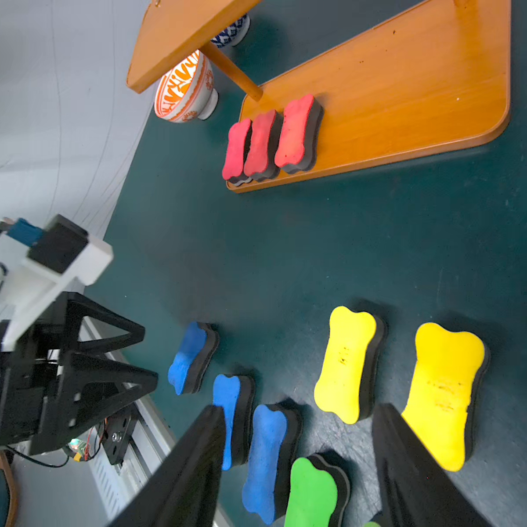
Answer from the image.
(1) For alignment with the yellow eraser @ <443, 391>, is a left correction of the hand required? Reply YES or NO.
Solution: NO
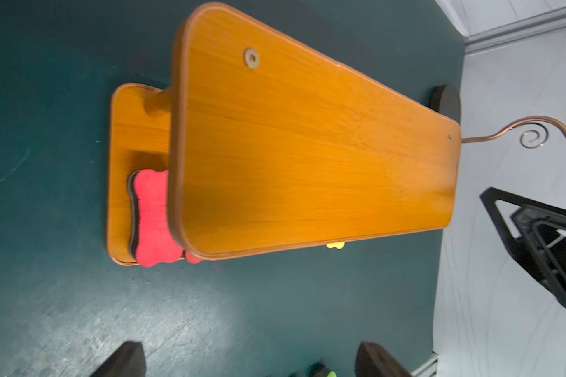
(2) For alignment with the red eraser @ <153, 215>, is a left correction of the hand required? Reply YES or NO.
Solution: YES
